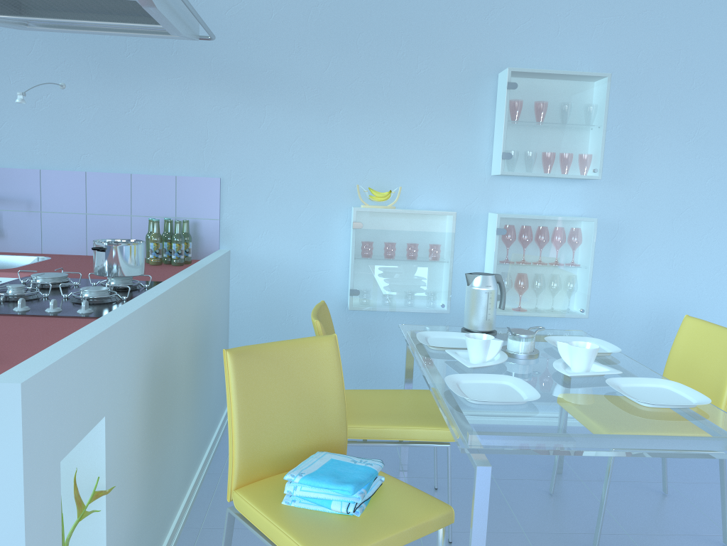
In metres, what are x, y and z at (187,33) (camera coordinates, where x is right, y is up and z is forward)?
(-0.55, 0.75, 1.96)

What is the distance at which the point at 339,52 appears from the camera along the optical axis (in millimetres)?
2779

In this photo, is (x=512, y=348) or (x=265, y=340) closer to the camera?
(x=512, y=348)

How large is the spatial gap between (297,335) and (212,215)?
673 millimetres

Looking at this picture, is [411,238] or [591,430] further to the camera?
[411,238]

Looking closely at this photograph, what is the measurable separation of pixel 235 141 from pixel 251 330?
87 cm

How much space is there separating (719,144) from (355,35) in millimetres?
1755

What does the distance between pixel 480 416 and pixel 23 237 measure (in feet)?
7.47

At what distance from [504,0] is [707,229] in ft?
4.69

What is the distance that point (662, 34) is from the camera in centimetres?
284

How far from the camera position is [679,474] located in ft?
8.51

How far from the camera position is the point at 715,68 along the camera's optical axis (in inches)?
113

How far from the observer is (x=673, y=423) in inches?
58.5

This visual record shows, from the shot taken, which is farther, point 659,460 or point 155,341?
point 659,460

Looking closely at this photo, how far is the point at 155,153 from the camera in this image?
2.79 m

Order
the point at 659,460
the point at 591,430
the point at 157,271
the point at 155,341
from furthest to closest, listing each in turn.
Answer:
the point at 659,460, the point at 157,271, the point at 155,341, the point at 591,430

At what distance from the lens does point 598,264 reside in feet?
9.75

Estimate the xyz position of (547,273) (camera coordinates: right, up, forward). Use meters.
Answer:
(0.82, 0.00, 2.80)

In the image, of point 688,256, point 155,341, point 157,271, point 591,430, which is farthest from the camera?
point 688,256

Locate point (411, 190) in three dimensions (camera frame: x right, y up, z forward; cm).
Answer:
(22, 37, 288)

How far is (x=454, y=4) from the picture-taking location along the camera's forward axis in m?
2.78

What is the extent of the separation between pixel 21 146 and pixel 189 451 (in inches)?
62.9

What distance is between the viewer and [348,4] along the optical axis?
9.03 feet
